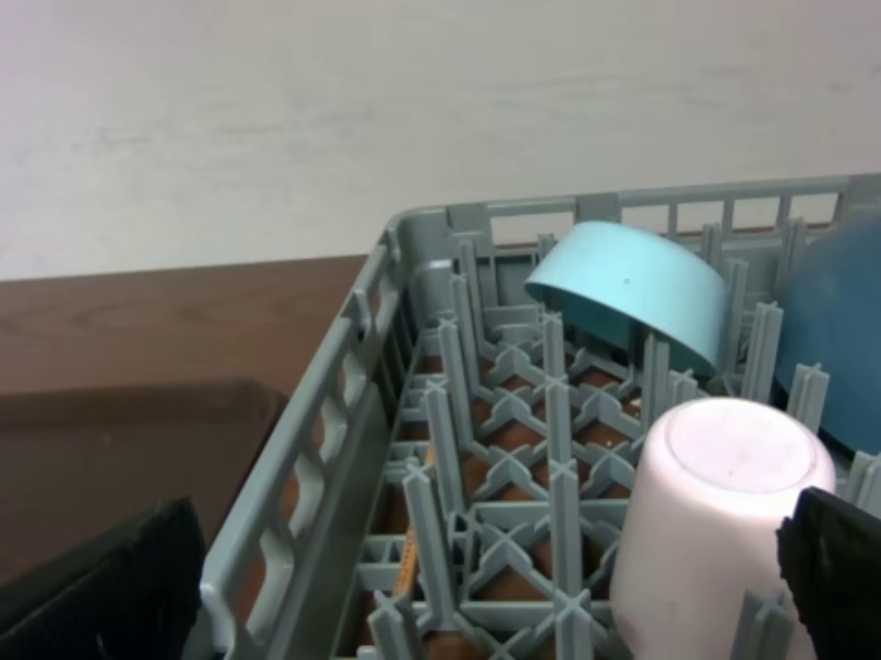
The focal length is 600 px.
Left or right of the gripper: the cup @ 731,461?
Right, no doubt.
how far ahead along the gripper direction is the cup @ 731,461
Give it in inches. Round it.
Something like 3 in.
